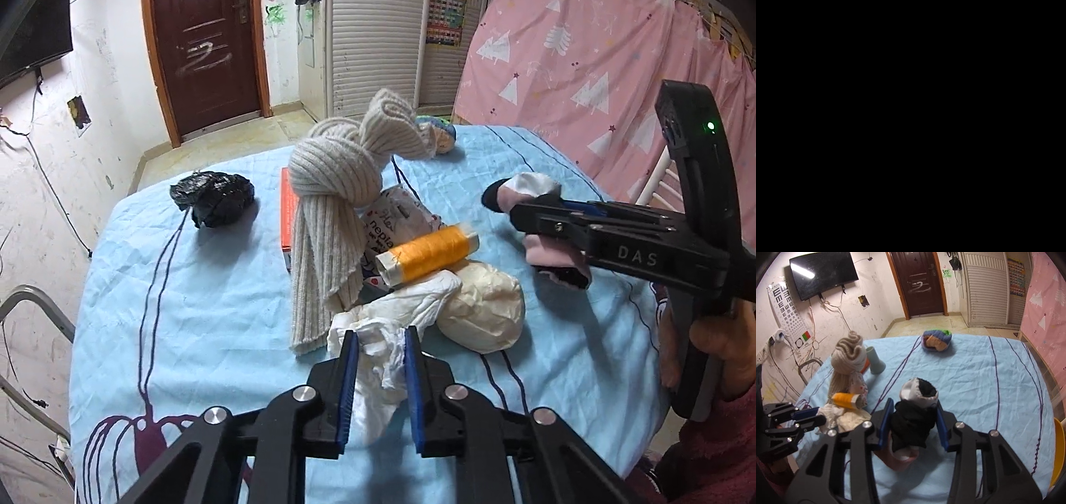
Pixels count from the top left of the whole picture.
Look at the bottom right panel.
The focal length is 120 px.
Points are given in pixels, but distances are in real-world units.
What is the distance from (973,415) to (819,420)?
20.8cm

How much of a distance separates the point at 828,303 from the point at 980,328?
2125 millimetres

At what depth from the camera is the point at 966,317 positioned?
1647mm

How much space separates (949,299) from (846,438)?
252.8cm

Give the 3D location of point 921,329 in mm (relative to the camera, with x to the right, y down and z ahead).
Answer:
(150, -777, 1957)

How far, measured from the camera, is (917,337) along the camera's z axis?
275 mm

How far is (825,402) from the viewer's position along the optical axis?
196 millimetres

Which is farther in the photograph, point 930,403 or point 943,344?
point 943,344

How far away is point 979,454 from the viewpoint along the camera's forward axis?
0.09m

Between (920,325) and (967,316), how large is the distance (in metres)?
0.86

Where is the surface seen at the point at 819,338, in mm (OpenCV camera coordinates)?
(-872, -333, 821)

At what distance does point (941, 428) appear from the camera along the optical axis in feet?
0.27

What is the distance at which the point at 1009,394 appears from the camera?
0.13m

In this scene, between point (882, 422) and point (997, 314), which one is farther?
point (997, 314)

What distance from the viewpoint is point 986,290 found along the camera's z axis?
1.16 m

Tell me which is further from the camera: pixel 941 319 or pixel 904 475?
pixel 941 319

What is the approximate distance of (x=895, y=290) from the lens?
6.390ft
